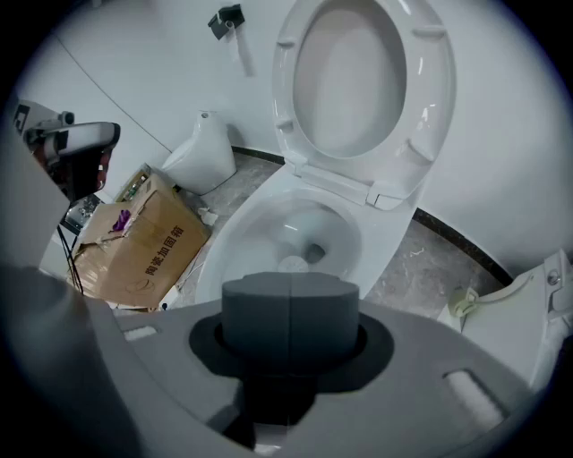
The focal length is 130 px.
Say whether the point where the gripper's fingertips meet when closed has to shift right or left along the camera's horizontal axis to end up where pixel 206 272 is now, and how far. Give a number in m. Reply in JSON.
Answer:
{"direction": "left", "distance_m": 0.190}

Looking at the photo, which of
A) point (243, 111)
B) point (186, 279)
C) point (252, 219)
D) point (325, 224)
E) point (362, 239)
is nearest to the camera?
point (362, 239)

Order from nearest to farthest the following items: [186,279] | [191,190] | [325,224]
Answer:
[325,224] → [186,279] → [191,190]

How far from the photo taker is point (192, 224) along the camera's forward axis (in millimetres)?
743

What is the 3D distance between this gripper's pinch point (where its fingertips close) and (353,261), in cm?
18.6

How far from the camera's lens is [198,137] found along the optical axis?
0.815 meters

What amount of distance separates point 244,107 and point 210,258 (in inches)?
44.64

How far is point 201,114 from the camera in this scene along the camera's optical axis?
0.748m

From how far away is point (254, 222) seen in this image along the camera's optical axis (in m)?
0.372

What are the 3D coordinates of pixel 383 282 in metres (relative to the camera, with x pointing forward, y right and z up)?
(0.508, 0.424, -0.249)

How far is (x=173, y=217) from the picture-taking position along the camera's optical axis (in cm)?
62.8

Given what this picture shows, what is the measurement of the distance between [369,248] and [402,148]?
0.607 ft

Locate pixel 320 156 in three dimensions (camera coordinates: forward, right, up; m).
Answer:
(0.295, 0.074, 0.166)

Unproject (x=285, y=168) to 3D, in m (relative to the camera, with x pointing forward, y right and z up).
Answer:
(0.413, -0.012, 0.187)

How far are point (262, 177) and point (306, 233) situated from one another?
79.9cm

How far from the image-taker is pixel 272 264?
430mm

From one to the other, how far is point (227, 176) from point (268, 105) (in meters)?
0.760

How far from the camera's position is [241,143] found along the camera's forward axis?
4.184ft

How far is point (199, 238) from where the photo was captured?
32.06 inches

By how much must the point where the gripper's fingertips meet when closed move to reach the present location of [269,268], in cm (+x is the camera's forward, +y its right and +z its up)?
(31.5, -5.4, -8.3)

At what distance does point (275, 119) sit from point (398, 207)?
36.4 centimetres

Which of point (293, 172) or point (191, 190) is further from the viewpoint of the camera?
point (191, 190)

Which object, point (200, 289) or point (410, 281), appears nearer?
point (200, 289)

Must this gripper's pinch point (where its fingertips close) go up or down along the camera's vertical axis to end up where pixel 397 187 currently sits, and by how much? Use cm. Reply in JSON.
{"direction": "up", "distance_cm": 12.8}

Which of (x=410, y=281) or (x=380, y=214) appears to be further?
(x=410, y=281)

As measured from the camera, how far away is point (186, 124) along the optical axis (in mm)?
1120

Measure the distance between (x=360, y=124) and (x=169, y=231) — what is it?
0.963 metres
